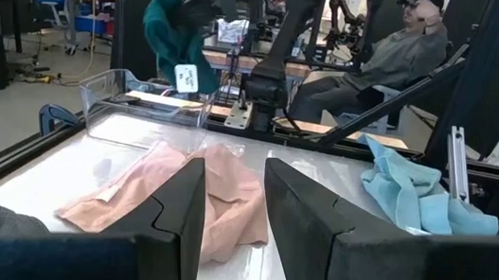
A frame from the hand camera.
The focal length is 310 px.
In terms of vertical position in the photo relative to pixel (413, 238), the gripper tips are further up.
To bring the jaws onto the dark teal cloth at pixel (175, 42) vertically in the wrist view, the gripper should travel 0.003 m up.
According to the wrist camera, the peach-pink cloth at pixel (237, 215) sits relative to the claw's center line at 0.194 m down.
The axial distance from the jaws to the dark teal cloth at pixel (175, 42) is 0.434 m.
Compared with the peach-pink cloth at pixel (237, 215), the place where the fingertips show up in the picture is higher.
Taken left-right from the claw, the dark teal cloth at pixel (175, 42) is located 0.070 m to the left.
